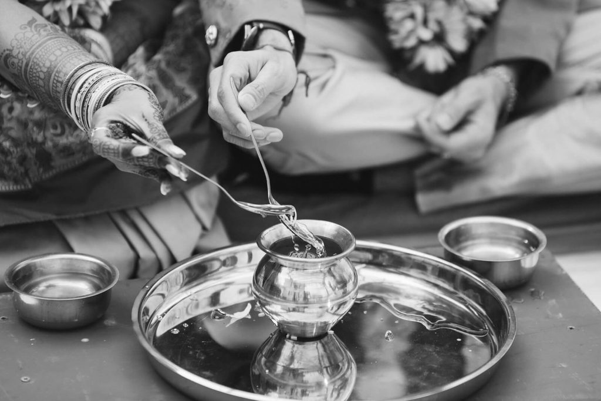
Question: Is the silver kalash pot small enough across to fit a 50 mm opening?
Answer: No

Question: What's the real length of the second small silver bowl at (x=61, y=289), longest dimension?
Answer: Along its longest axis, the second small silver bowl at (x=61, y=289) measures 102 mm.

Question: I'm curious how wide the wristwatch is.
Answer: The wristwatch has a width of 34 mm.

